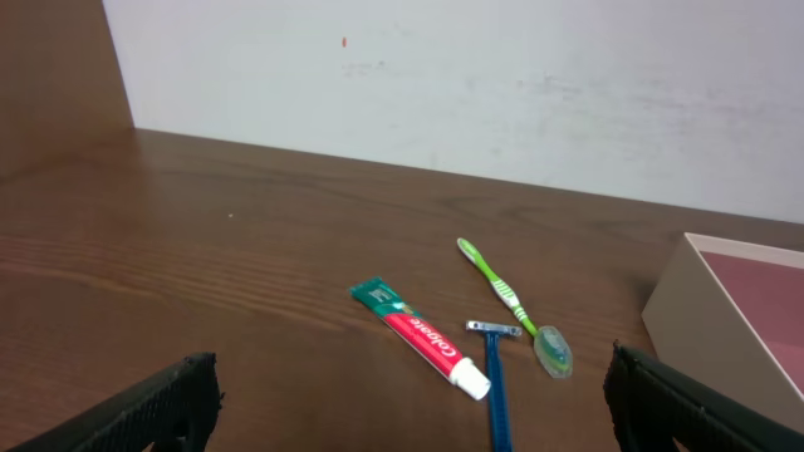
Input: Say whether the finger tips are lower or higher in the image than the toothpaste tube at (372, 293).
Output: lower
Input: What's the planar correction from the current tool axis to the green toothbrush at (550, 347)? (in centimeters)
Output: 11.2 centimeters right; 14.9 centimeters down
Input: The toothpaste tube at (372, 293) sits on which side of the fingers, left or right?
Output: left
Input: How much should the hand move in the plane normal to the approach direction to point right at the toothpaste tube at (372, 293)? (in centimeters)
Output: 2.9 centimeters left; 13.5 centimeters down
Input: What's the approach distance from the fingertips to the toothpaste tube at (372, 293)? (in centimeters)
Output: 22.2 centimeters
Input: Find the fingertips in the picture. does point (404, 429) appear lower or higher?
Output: lower
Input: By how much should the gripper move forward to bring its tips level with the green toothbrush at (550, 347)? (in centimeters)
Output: 17.0 centimeters
